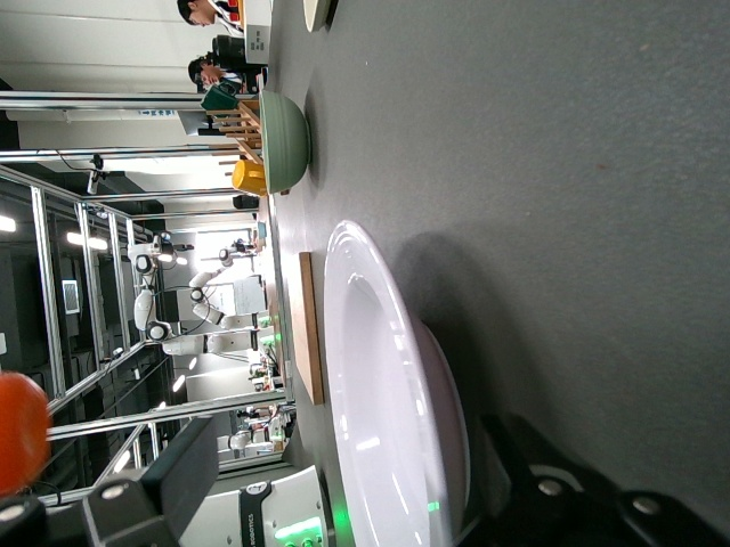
which one closer to camera, the spot at (389, 277) or the spot at (244, 51)?
The spot at (389, 277)

Find the depth of the spot at (464, 24). (in inches)
Approximately 6.4in

Distance from camera to the spot at (534, 117): does it exceed 2in? (yes/no)
Yes

how far away is the spot at (300, 144) from the camera in this shot
(in inches)
Approximately 21.5in

What is the depth value of the spot at (595, 127)? (in inches)
Approximately 4.2in

How far is the spot at (15, 438) to the spot at (389, 277)? (in inches)
Approximately 6.1in

Find the depth of the spot at (15, 438). (in inches)
Approximately 6.5in

